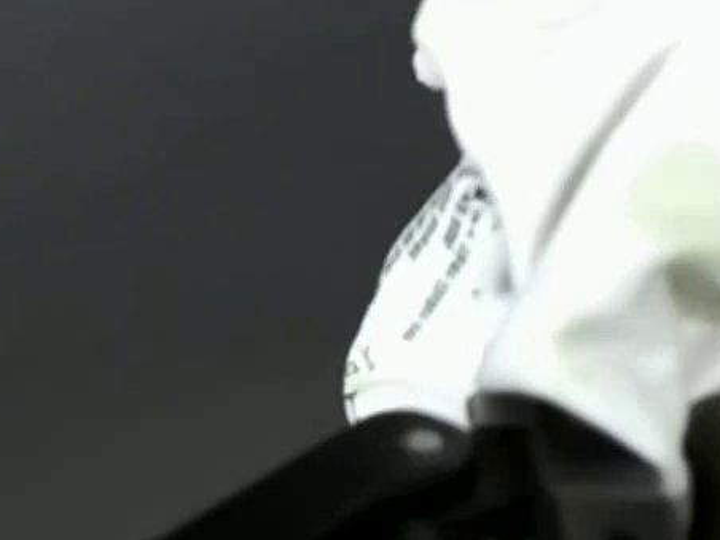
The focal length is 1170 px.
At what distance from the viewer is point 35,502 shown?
531 millimetres

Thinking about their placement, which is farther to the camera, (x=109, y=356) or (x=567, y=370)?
(x=109, y=356)

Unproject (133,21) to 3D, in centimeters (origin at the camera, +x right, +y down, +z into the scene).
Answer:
(-8.1, -8.9, 41.8)

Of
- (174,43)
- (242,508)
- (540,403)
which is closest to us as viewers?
(242,508)

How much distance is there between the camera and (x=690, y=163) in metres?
0.161

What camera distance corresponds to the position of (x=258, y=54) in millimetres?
416

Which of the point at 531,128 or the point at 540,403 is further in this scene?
the point at 531,128

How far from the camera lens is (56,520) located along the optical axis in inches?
21.03

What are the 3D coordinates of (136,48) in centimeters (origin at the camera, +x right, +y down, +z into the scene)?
(-8.1, -8.0, 42.3)

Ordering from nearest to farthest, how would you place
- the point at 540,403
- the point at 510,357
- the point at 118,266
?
the point at 540,403 → the point at 510,357 → the point at 118,266

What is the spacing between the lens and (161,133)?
0.436 m

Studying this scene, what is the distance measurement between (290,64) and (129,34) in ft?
0.196

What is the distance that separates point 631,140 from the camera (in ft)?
0.531

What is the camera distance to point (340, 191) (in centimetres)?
43.4

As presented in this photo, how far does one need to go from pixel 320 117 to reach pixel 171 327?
0.113m

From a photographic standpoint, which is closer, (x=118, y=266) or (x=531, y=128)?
(x=531, y=128)

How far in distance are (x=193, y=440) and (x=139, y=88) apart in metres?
0.155

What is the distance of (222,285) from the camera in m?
0.462

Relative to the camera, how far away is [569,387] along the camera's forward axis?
13.0cm

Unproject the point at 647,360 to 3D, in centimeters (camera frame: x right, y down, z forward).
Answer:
(3.5, 1.1, 14.0)

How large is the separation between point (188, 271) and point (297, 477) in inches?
13.89

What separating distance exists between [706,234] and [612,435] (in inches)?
1.96

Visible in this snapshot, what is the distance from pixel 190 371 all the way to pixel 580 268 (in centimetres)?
34.1
